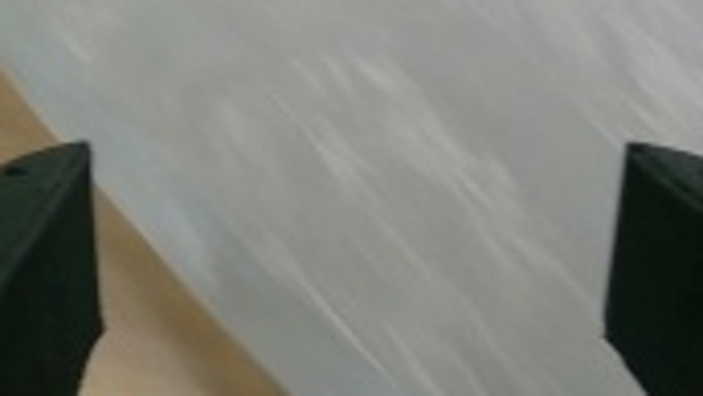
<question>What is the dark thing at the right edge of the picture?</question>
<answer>A gripper finger</answer>
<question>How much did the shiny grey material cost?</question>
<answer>The photo gives no way to tell what it cost.</answer>
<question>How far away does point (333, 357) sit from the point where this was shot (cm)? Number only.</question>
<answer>14.7</answer>
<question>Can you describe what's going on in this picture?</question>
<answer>Two dark gripper fingers frame a blurry close-up of a pale grey, streaky, slightly shiny surface, with a tan, wood-coloured area at the lower left.</answer>
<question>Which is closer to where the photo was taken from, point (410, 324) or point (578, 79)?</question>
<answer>point (410, 324)</answer>
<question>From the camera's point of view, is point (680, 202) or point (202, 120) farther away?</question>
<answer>point (202, 120)</answer>
